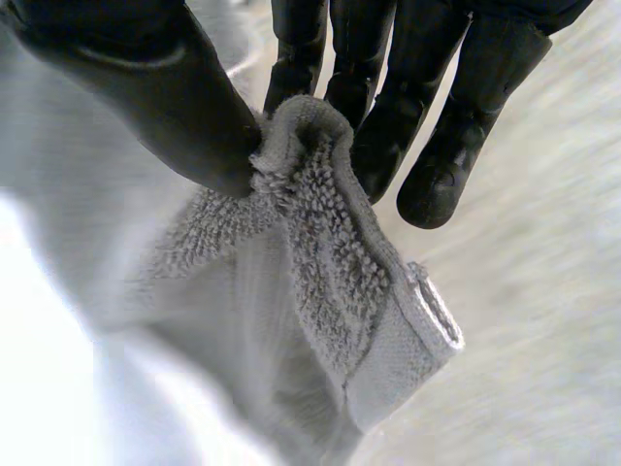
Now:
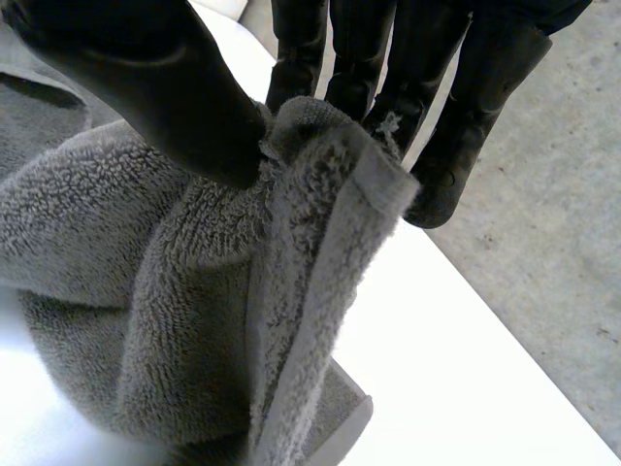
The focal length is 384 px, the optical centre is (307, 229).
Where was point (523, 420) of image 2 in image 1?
out of view
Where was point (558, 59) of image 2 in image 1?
[415, 249]
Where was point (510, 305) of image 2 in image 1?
out of view
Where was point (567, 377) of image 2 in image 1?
out of view
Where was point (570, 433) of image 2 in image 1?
out of view
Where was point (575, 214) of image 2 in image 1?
[433, 413]
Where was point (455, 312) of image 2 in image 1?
out of view
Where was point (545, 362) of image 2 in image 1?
out of view
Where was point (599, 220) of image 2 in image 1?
[455, 424]
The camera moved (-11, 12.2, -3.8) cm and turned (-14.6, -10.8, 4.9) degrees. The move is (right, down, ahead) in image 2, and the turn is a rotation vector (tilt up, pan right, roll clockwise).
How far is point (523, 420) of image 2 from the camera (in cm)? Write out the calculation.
Same point in image 1: out of view, so can't triangulate
Depth by eye ~ 46.7 cm
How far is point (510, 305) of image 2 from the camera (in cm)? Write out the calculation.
Same point in image 1: out of view, so can't triangulate
Depth by eye ~ 62.7 cm
